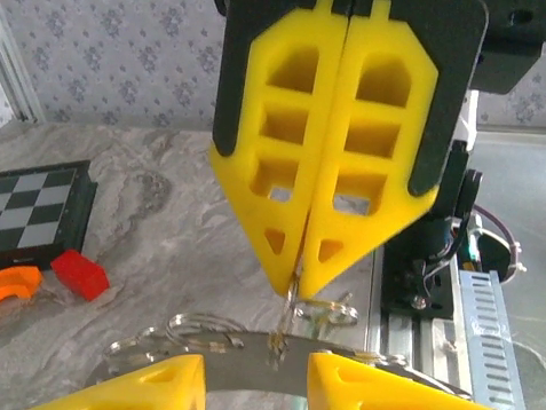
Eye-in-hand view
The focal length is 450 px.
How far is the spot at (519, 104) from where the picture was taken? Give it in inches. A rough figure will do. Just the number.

28

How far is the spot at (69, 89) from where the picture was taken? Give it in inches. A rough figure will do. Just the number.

35

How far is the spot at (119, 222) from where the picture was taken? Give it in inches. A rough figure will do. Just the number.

23

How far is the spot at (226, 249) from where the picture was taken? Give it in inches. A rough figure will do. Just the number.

21

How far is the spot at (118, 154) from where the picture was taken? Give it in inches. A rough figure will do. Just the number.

29

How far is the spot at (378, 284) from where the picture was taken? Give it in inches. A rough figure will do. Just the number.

19

